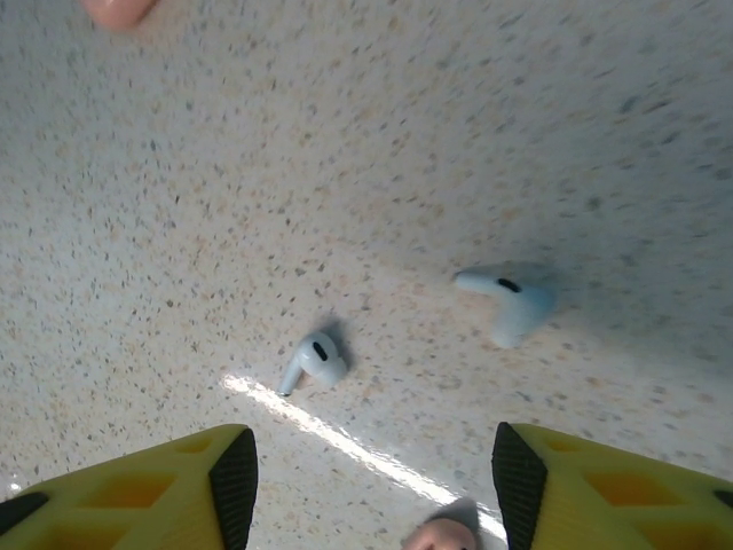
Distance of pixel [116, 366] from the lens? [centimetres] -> Looks like 22.2 centimetres.
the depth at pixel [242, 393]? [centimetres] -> The camera is 19.6 centimetres from pixel [242, 393].
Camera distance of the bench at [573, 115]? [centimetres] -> Close to 14.5 centimetres.
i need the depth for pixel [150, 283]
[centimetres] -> Looks like 21.2 centimetres.
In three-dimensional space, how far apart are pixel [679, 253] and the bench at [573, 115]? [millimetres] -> Estimated: 55 millimetres.
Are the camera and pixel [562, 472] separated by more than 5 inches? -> no
